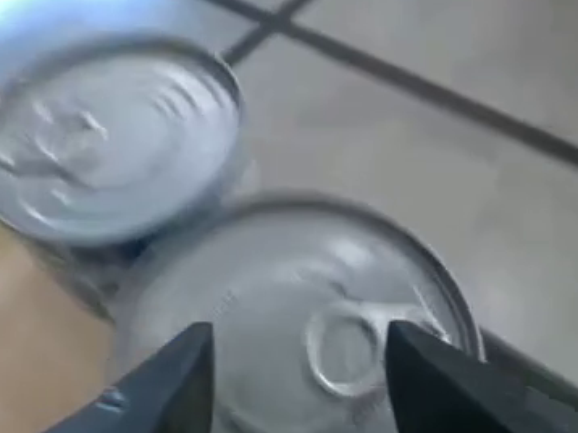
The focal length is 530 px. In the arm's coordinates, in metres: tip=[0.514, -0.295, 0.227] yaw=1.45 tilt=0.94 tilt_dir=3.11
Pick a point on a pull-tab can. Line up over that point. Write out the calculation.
Pull-tab can: at (312, 375)
Going straight down, the gripper lands at: (315, 364)
Gap right in the picture ≈ -0.001 m
Gap up in the picture ≈ -0.002 m
Picture right, in the arm's axes = (cos(yaw), sin(yaw)) = (cos(1.45), sin(1.45)) = (0.121, 0.993)
Picture up, in the arm's axes = (-sin(yaw), cos(yaw)) = (-0.993, 0.121)
Move = gap right × picture right + gap up × picture up = -0.001 × (0.121, 0.993) + (-0.002) × (-0.993, 0.121) = (0.002, -0.001) m
Target = tip + move = (0.514, -0.295) + (0.002, -0.001) = (0.516, -0.296) m
Distance to move = √(0.002² + (-0.001)²) = 0.002 m
Lined up to begin with (within 0.02 m)? 0.002 < 0.02, so yes
